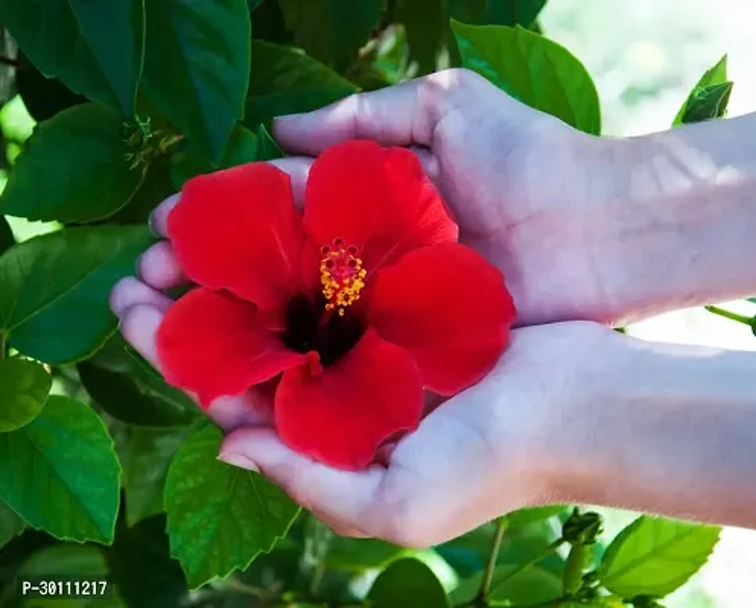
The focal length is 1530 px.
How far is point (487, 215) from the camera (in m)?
0.587
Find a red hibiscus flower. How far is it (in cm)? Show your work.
Location: (332, 300)
Endpoints: (180, 260), (508, 336)
Apparent size = √((508 − 180)² + (336 − 260)²) = 337 px
Real size ≈ 11.9 cm
Distance = focal length × real size ÷ apparent size = 1530 × 11.9 ÷ 337 = 54.0 cm
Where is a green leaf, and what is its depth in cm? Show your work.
Location: (219, 511)
Endpoints: (190, 438), (242, 569)
Apparent size = √((242 − 190)² + (569 − 438)²) = 141 px
Real size ≈ 4.8 cm
Distance = focal length × real size ÷ apparent size = 1530 × 4.8 ÷ 141 = 52.1 cm
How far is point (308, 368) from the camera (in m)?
0.529
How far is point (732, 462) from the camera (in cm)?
50.2
